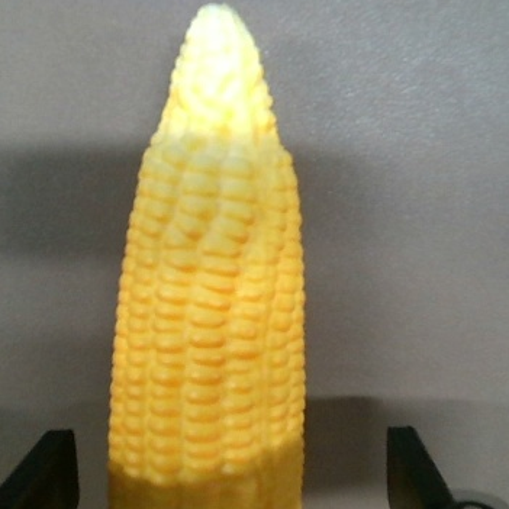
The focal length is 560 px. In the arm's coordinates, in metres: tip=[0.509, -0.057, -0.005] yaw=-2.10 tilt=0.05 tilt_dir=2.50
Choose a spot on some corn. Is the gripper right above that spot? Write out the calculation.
Corn: pixel (212, 335)
Where the gripper would land: (233, 438)
Gap right in the picture ≈ -0.001 m
Gap up in the picture ≈ 0.046 m
Picture right, in the arm's axes = (cos(yaw), sin(yaw)) = (cos(-2.10), sin(-2.10)) = (-0.505, -0.863)
Picture up, in the arm's axes = (-sin(yaw), cos(yaw)) = (0.863, -0.505)
Move = gap right · picture right + gap up · picture up = -0.001 · (-0.505, -0.863) + 0.046 · (0.863, -0.505) = (0.040, -0.022) m
Target = tip + move = (0.509, -0.057) + (0.040, -0.022) = (0.549, -0.079) m
Distance to move = √(0.040² + (-0.022)²) = 0.046 m
Lined up (within 0.02 m)? 0.046 ≥ 0.02, so no
